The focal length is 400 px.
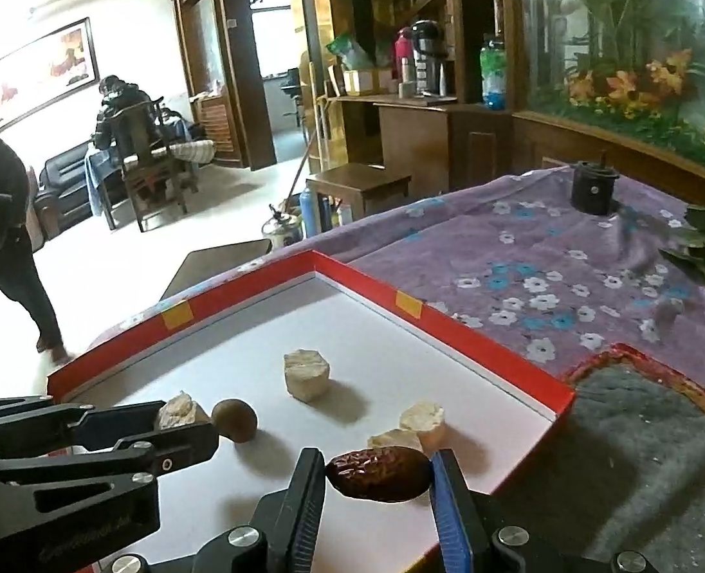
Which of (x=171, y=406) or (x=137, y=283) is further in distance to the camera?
(x=137, y=283)

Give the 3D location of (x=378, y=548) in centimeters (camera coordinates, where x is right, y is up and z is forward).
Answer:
(1.1, -11.6, 14.9)

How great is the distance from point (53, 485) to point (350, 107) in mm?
2257

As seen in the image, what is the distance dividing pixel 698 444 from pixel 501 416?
0.140 meters

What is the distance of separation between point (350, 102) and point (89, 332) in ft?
6.057

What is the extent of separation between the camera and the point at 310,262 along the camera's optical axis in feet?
1.216

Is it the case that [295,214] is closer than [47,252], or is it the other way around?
[295,214]

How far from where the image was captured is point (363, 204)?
141.0 cm

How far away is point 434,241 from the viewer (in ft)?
1.373

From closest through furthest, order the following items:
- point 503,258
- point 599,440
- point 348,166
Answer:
point 599,440, point 503,258, point 348,166

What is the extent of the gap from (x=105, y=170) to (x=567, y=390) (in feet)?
12.091

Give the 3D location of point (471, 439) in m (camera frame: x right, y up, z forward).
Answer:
(0.065, -0.082, 0.198)

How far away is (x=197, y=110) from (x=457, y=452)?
4.925 m

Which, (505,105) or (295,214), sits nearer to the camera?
(505,105)

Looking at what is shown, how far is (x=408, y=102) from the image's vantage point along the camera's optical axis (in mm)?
1531

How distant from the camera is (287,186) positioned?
3.106 m

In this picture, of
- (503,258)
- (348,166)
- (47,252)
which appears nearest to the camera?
(503,258)

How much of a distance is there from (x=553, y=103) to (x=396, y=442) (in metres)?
1.487

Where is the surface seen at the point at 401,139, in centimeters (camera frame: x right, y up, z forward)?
(20.8, 66.4, 167.8)

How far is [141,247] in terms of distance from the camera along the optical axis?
2.549 meters

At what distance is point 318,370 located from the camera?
0.751 ft

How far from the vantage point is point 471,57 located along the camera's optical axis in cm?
138.7

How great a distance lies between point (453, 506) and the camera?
0.267 feet
